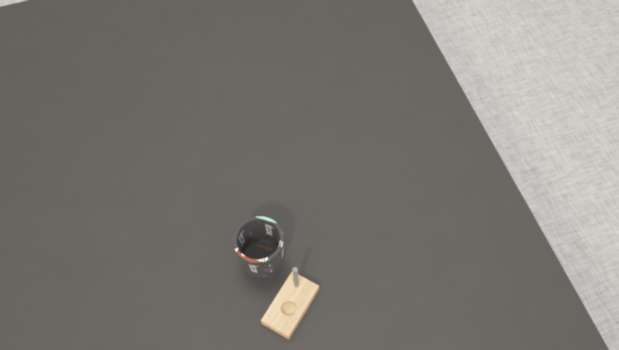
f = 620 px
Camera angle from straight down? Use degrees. 30 deg
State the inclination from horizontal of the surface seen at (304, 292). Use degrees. 0 deg
